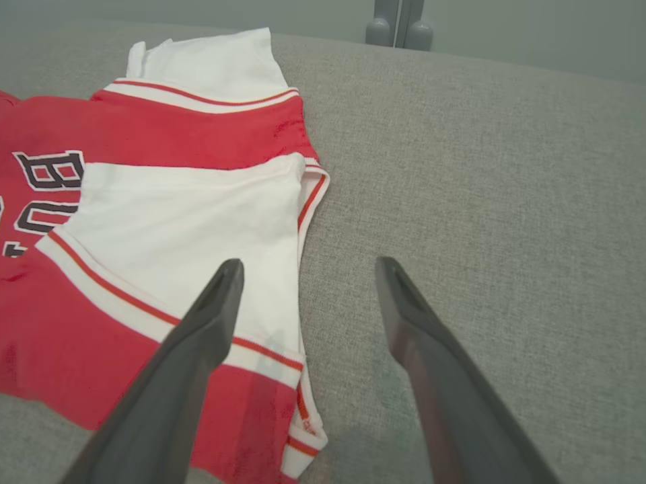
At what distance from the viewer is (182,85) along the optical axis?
238 mm

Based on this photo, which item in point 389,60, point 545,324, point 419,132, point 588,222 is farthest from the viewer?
point 389,60

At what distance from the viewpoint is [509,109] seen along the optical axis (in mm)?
248

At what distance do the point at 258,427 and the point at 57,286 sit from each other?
0.128 m

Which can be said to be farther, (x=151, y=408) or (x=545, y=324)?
(x=545, y=324)

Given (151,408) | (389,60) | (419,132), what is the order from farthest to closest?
(389,60) > (419,132) > (151,408)

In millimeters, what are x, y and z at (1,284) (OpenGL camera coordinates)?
(-176, -23, -164)

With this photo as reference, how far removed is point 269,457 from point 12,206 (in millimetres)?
227

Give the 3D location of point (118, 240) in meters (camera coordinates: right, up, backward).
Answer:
(-0.114, 0.001, -0.176)

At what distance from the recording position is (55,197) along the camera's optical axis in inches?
8.02

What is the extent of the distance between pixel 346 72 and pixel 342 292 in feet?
0.632

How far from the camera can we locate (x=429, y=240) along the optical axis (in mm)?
193

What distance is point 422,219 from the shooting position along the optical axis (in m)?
0.200

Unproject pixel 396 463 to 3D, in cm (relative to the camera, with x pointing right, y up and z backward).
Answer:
(3.2, -9.6, -14.6)

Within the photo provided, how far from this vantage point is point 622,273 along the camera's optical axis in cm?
18.5

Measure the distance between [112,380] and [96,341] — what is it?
24mm

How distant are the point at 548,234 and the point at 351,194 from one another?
0.370 ft

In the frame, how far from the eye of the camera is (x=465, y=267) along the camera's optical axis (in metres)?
0.186

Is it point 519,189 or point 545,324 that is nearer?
point 545,324

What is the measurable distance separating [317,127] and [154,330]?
0.170m

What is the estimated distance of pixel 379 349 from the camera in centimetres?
16.6

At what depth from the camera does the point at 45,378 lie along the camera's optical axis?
138 millimetres

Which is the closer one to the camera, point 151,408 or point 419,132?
point 151,408
